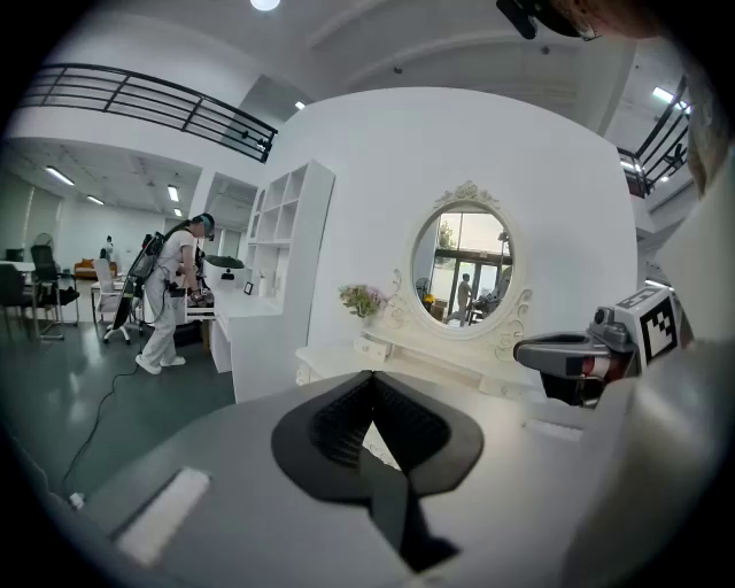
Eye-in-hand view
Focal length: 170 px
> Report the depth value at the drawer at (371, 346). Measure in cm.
roughly 72.8cm
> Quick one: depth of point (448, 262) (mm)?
roughly 759mm
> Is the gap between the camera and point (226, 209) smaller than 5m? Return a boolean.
true
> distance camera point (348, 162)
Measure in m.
roughly 1.152m
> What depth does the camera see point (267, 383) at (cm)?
roughly 106.7cm
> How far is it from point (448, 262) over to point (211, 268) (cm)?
roughly 233.6cm
